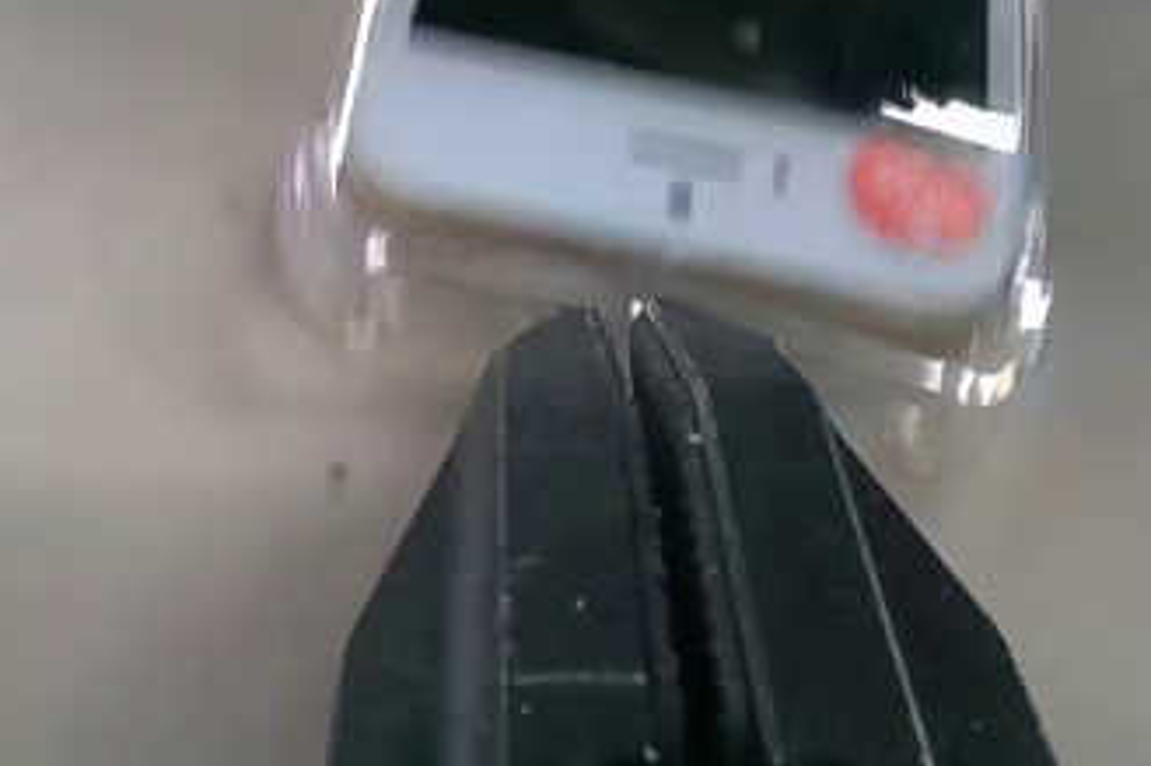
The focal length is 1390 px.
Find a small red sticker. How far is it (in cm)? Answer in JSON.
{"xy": [914, 194], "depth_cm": 10.8}
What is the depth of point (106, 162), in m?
0.113
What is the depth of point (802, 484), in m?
0.069
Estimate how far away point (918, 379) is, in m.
0.105
